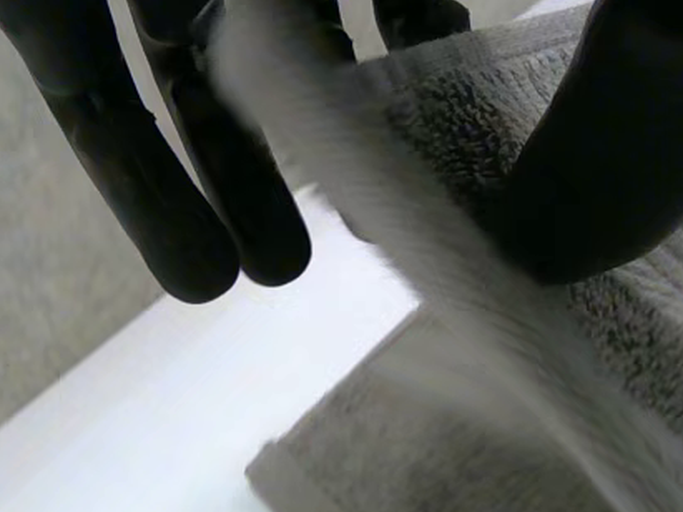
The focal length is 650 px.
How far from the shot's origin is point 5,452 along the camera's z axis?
19.85 inches

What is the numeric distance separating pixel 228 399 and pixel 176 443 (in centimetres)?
3.7

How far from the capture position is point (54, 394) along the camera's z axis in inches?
21.82

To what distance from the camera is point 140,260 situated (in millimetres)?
613

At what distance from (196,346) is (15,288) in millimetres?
202

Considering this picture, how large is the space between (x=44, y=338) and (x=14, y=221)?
0.336 feet

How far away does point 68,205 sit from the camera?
22.87 inches

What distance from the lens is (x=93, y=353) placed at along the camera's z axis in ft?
1.939

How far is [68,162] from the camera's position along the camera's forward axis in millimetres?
579

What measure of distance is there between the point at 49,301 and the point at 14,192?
0.317ft

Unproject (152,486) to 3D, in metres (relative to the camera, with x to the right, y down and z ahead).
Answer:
(-0.101, 0.123, 0.348)

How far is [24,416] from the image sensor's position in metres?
0.552

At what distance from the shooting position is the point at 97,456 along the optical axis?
1.343 feet

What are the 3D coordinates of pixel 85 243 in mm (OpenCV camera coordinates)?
(-225, -10, 590)

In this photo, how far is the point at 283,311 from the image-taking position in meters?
0.436

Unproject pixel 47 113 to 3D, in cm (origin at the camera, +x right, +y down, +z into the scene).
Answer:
(-24.7, -11.9, 56.9)
